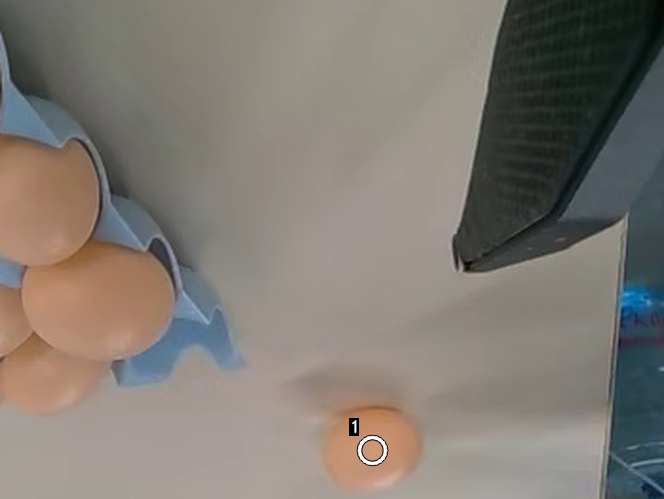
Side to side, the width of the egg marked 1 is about 1.9in.
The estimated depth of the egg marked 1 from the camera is 14.7in.
